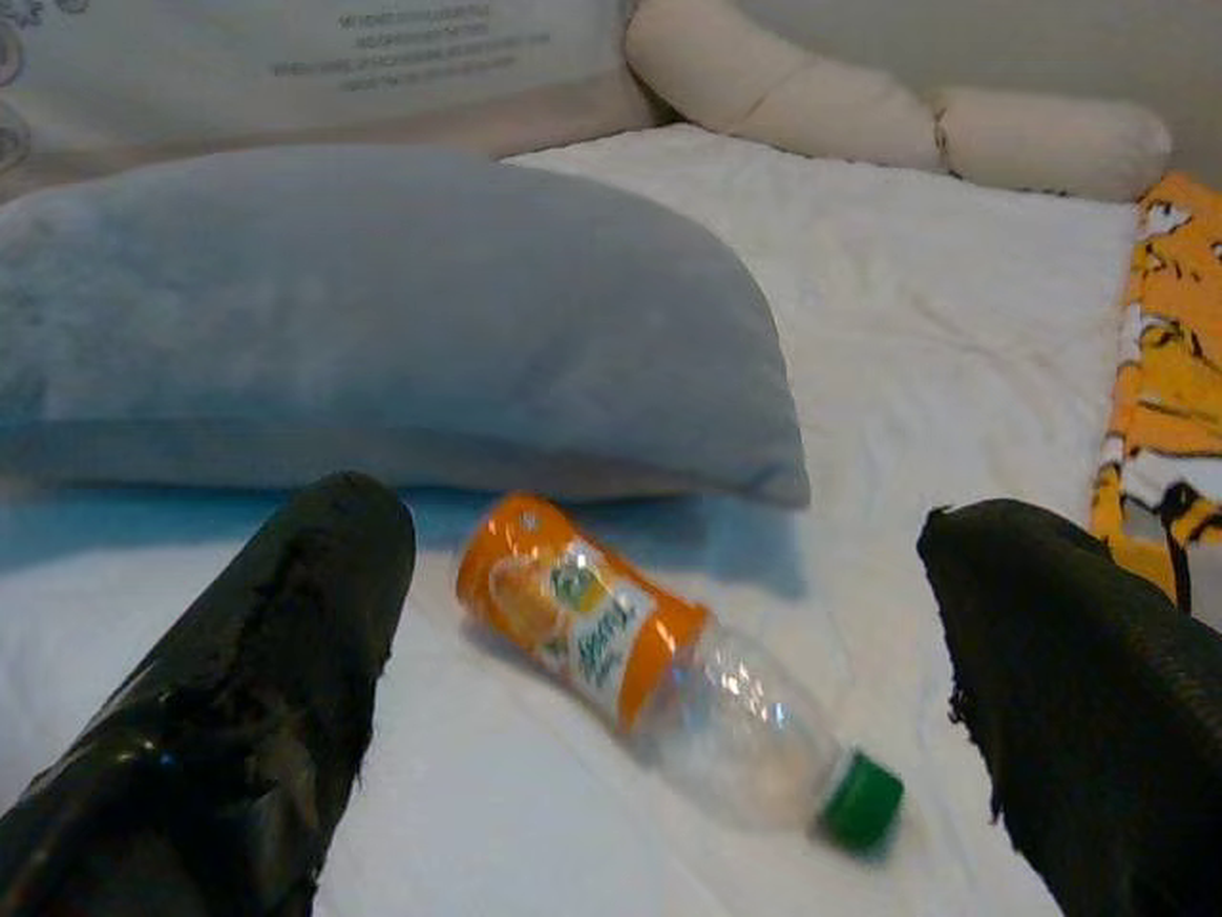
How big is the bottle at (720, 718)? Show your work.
Real size ≈ 18.3 cm
Edges: (485, 517), (871, 847)
Apparent size = √((871 − 485)² + (847 − 517)²) = 508 px
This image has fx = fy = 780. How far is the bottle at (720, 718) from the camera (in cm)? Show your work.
Distance from the camera = focal length × real size ÷ apparent size = 780 × 18.3 ÷ 508 = 28.1 cm
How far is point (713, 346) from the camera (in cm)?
34.8
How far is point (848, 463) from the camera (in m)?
0.46
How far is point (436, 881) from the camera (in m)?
0.26
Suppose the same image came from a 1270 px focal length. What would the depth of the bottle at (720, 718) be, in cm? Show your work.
Distance from the camera = focal length × real size ÷ apparent size = 1270 × 18.3 ÷ 508 = 45.8 cm
